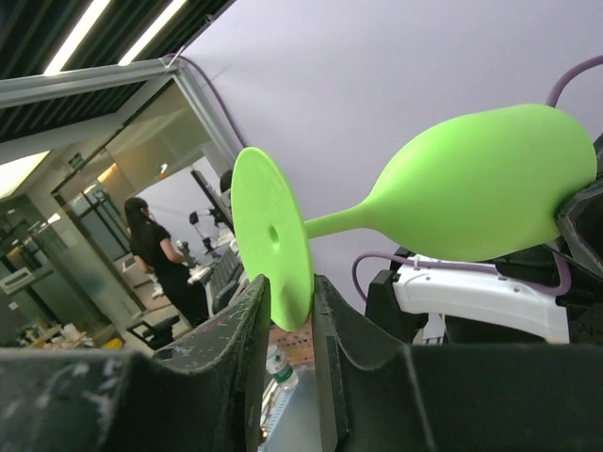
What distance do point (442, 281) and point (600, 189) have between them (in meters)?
0.25

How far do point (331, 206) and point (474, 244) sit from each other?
71.8 cm

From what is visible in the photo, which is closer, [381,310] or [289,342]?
[381,310]

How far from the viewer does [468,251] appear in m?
0.18

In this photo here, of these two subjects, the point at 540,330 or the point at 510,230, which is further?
the point at 540,330

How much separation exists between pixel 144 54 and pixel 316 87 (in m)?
3.57

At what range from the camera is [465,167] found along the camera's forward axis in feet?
0.54

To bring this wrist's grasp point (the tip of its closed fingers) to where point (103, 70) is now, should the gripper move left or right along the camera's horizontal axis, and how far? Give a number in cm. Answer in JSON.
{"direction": "left", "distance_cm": 38.2}

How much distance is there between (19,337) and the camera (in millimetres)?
4730

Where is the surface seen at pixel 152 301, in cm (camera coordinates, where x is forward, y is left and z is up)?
(512.3, 208.0, -101.3)

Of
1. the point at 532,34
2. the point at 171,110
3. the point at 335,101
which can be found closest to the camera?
the point at 532,34

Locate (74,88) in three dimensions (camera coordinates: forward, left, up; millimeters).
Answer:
(658, 409, 255)

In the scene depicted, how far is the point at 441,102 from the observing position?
2.254 feet

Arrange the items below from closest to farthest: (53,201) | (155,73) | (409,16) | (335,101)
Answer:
1. (409,16)
2. (335,101)
3. (155,73)
4. (53,201)

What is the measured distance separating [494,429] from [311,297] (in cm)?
9.6

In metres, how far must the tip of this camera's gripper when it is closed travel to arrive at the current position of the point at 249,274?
0.04

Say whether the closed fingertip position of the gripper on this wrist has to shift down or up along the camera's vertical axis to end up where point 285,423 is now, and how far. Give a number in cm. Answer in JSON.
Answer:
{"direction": "down", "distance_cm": 50.0}

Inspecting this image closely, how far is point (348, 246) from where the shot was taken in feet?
3.03

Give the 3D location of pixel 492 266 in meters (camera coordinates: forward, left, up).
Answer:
(0.386, -0.201, -0.040)

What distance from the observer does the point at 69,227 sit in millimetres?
5132

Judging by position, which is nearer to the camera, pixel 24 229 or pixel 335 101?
pixel 335 101

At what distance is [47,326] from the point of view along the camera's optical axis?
16.583 ft

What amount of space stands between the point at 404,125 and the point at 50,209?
5.75 m

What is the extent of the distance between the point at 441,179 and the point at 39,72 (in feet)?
11.37

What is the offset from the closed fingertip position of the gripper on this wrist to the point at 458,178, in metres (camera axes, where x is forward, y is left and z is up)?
(0.016, -0.074, 0.043)

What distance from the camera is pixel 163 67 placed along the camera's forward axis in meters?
0.84

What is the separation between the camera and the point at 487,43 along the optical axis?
617 millimetres
